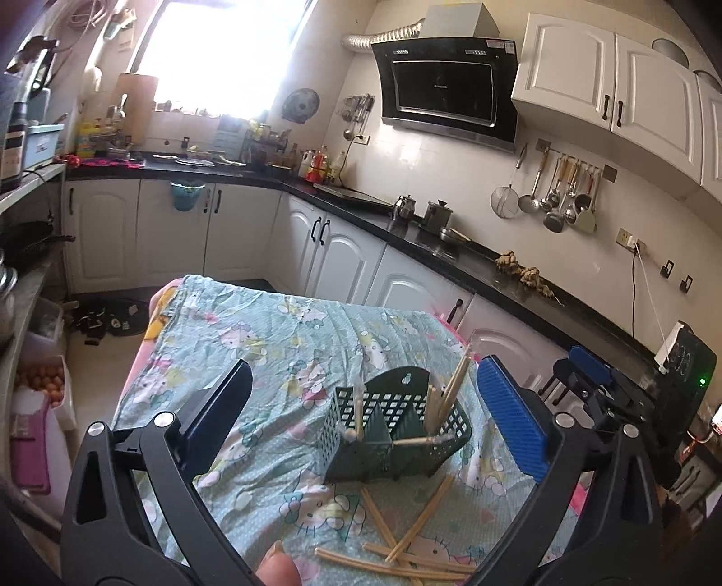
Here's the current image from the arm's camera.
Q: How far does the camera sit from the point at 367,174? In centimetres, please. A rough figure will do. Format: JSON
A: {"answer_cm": 182}
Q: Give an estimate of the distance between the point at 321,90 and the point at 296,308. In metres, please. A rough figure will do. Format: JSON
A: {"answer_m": 2.01}
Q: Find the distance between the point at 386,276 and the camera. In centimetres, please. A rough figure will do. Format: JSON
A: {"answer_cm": 108}
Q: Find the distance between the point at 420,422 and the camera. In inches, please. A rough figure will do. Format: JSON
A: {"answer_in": 13}
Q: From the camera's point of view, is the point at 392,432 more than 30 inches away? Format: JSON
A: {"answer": false}
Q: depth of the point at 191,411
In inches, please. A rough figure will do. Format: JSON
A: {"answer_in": 3}
